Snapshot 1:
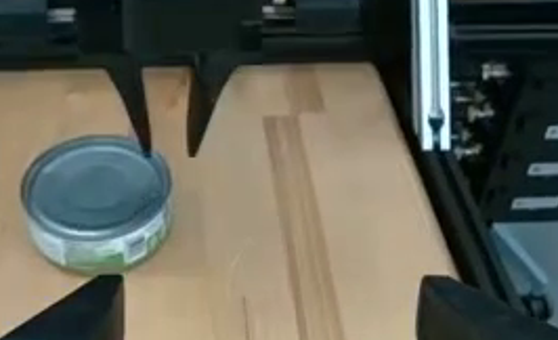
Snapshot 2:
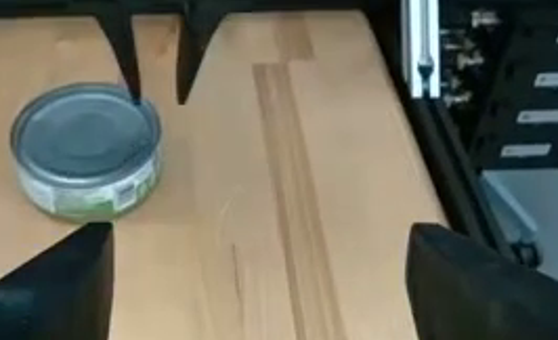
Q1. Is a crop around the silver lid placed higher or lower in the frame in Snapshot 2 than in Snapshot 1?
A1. higher

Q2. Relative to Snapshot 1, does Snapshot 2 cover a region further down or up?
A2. down

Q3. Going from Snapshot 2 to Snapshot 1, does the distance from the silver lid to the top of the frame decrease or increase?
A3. increase

